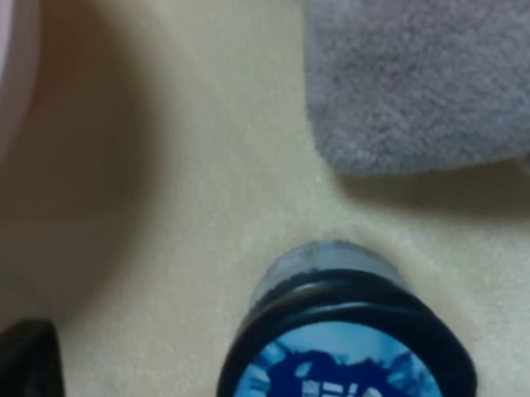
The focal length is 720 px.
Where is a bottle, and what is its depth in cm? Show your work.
Location: (343, 372)
Edges: (230, 351), (464, 351)
Apparent span = 464 - 230 = 234 px
True span ~ 4.2 cm
Depth = focal length * true span / apparent span = 720 * 4.2 / 234 = 12.9 cm
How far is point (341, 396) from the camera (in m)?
0.126
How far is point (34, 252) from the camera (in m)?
0.210
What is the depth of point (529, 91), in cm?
14.9
